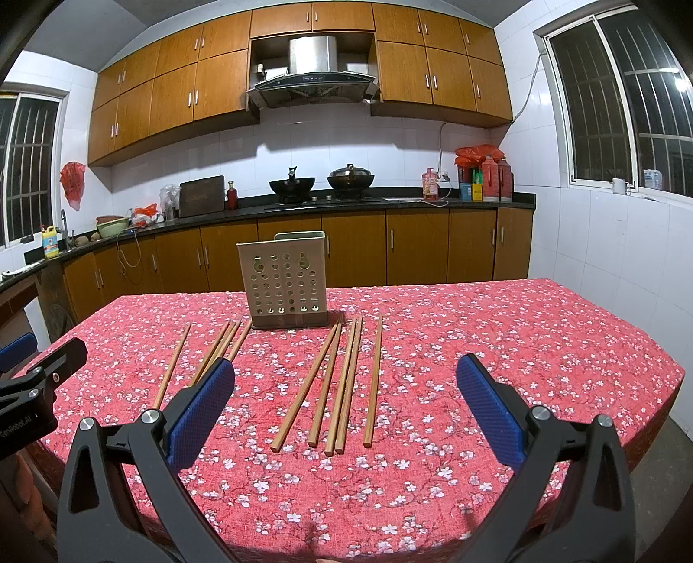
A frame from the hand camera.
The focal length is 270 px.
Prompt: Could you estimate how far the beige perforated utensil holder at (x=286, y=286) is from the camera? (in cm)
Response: 40.1 cm

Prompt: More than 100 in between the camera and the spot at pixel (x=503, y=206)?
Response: Nope

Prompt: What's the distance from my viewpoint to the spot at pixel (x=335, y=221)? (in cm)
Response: 151.6 cm

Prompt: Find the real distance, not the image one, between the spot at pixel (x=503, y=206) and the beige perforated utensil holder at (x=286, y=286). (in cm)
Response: 172.5 cm

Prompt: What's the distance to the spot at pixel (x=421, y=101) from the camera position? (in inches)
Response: 58.8 in

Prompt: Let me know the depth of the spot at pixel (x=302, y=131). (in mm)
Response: 1830 mm

